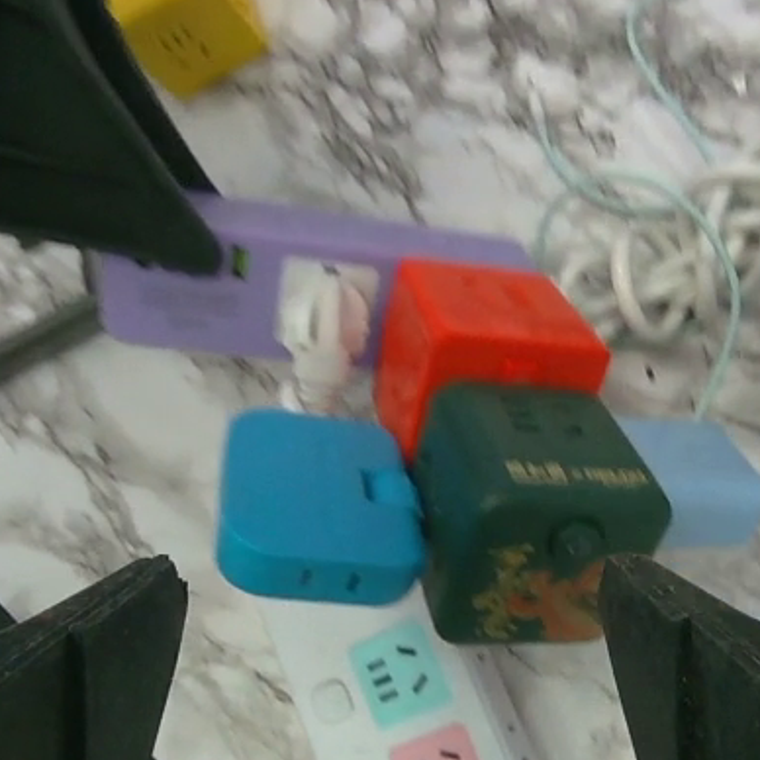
**Question:** Scanning the picture left to right like English text, which would you reach first, the yellow cube @ column 194, row 32 or the green cube @ column 533, row 508?
**Answer:** the yellow cube

**Question:** Which way would a fan aimed from the green cube @ column 533, row 508 at the yellow cube @ column 194, row 32 push the air, right or left as seen by the camera?
**Answer:** left

**Question:** If the screen darkens row by row starting at the top, which of the yellow cube @ column 194, row 32 or the green cube @ column 533, row 508 goes dark first?
**Answer:** the yellow cube

